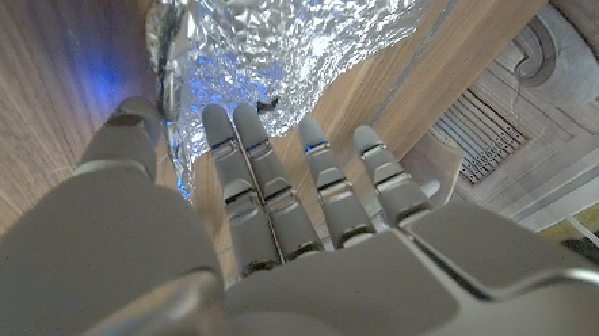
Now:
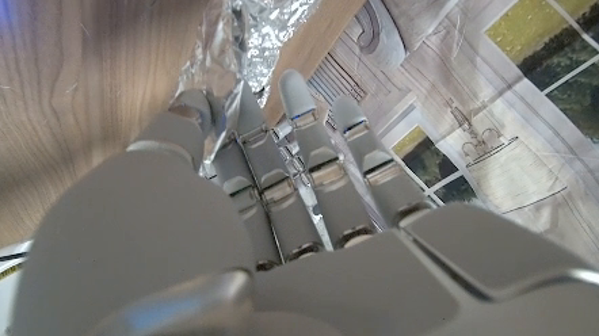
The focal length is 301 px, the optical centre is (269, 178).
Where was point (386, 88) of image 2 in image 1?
[567, 132]
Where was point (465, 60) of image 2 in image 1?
out of view
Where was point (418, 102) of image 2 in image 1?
out of view
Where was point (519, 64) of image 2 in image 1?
out of view
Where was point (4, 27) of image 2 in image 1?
[75, 96]
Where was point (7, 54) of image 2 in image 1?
[81, 129]
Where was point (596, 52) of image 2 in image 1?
out of view
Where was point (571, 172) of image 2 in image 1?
out of view
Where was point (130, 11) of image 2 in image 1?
hidden
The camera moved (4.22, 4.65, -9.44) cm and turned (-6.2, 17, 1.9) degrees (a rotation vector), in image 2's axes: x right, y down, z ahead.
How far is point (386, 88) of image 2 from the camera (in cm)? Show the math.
Same point in image 1: (567, 132)
Lens distortion: small, but non-square pixels can throw off triangulation
Depth by eye: about 65.4 cm
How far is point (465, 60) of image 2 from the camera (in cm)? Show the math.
Same point in image 1: out of view, so can't triangulate
Depth by eye: about 52.5 cm
